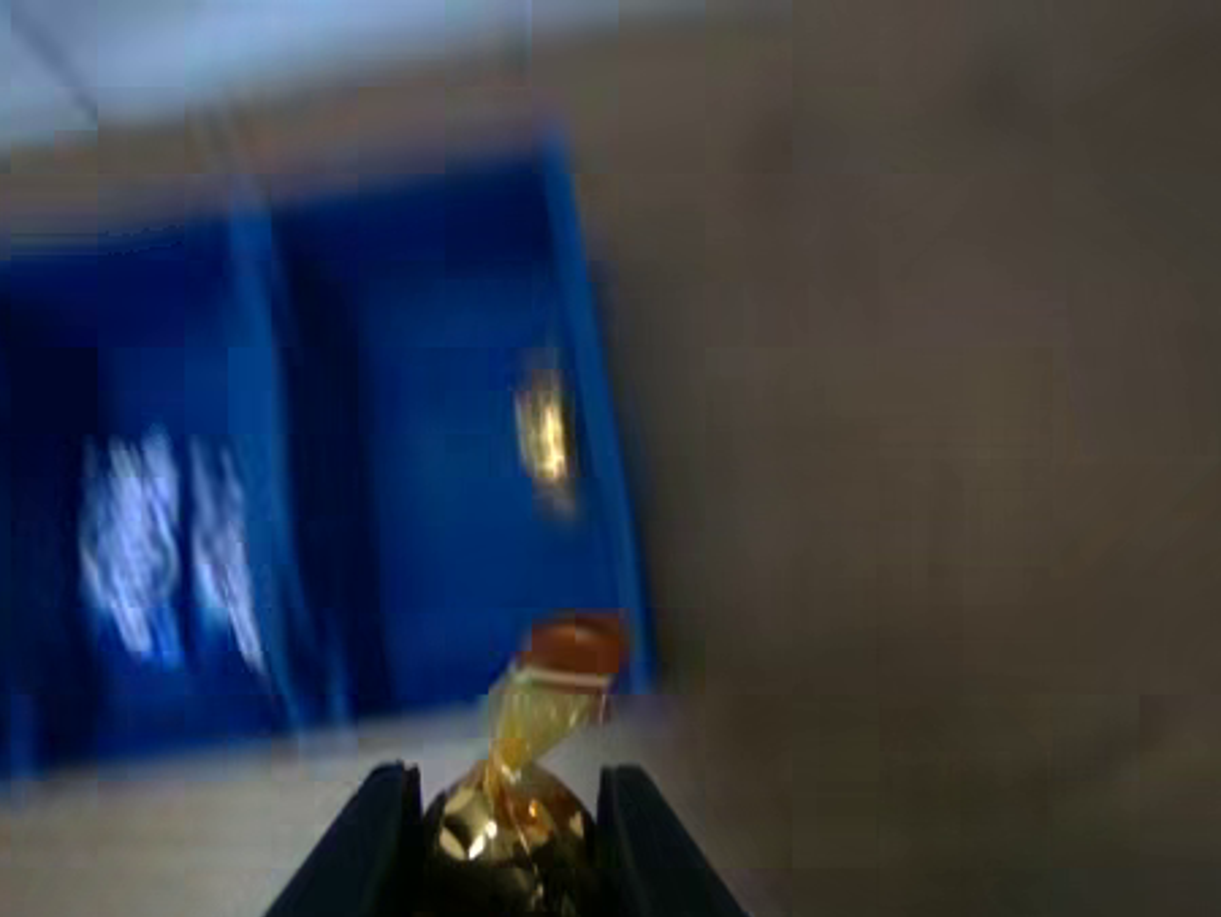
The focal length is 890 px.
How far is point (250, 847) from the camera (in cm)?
29.3
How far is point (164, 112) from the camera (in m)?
0.39
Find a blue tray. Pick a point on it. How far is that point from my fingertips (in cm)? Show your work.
Where the fingertips would meet: at (529, 770), depth ≈ 9.9 cm
Blue tray: at (318, 337), depth ≈ 28.6 cm
Forward = object depth - fingertip depth = 28.6 - 9.9 = 18.7 cm
Right of the fingertips ≈ -6.7 cm
Down from the fingertips ≈ -8.2 cm
Straight-line distance = sqrt(forward^2 + right^2 + down^2) = sqrt(18.7^2 + (-6.7)^2 + (-8.2)^2) = 21.5 cm
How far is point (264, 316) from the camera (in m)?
0.26
